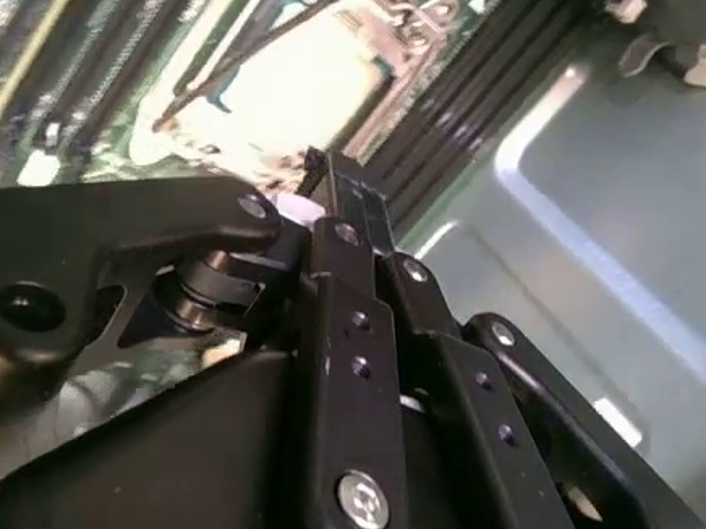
measured depth of the spot at pixel <463, 392> (cm): 9.0
camera range to the spot at pixel <153, 508> (cm): 6.0
camera range to the spot at pixel <517, 364> (cm): 11.2
depth gap the spot at pixel <120, 97> vs the spot at pixel <65, 235> (cm): 10.7
